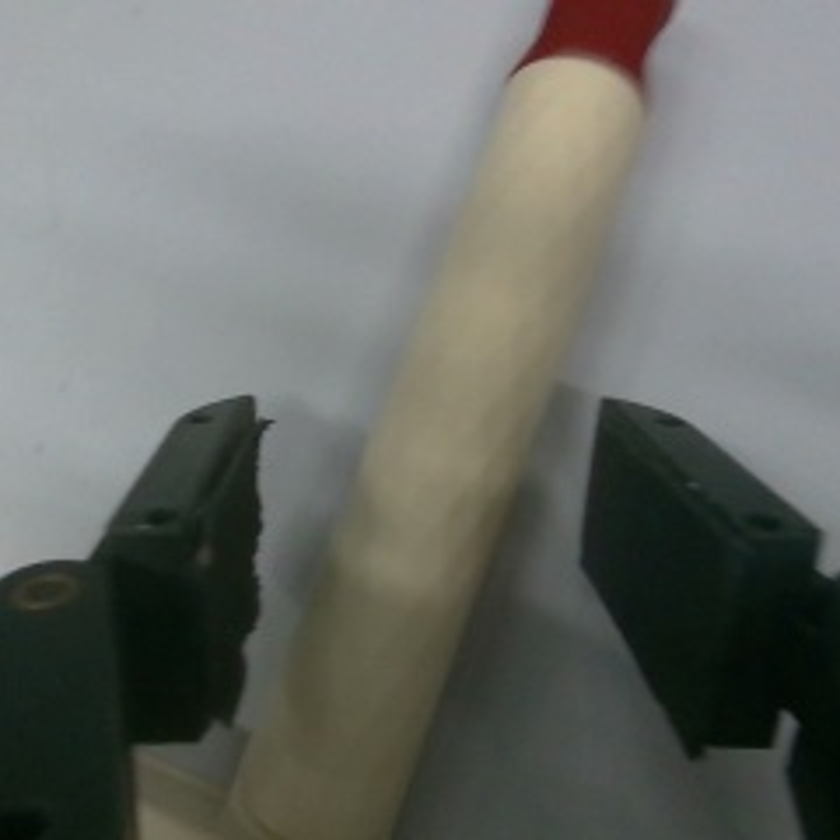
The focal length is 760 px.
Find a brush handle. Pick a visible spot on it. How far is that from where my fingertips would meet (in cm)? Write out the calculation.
Where the fingertips would meet: at (409, 464), depth ≈ 11.2 cm
Brush handle: at (337, 743), depth ≈ 8.5 cm
Forward = object depth − fingertip depth = 8.5 − 11.2 = -2.7 cm
Right of the fingertips ≈ -1.0 cm
Down from the fingertips ≈ 3.0 cm
Distance = √(forward² + right² + down²) = √((-2.7)² + (-1.0)² + 3.0²) = 4.2 cm
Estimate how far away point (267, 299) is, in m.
0.130
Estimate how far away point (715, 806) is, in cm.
10.0
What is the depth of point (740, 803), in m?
0.100
